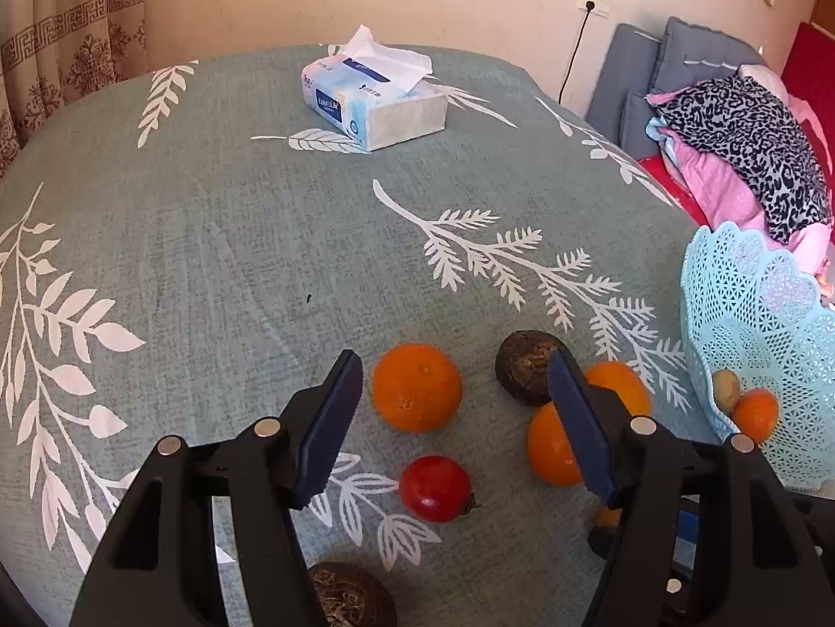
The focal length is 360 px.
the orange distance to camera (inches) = 5.5
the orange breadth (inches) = 1.5
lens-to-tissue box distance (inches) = 10.3
